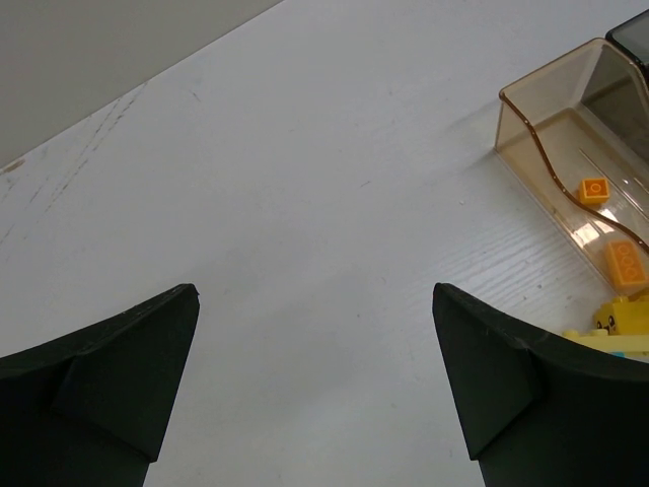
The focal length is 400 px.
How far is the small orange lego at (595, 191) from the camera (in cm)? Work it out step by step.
Physical size ≈ 2.1 cm
Opposite edges: (579, 191), (608, 191)
Size in the image = 608 - 579 = 29 px
Distance = focal length * physical size / size in the image = 400 * 2.1 / 29 = 29.0 cm
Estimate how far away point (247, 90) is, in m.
0.418
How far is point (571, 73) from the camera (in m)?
0.285
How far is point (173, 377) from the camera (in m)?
0.129
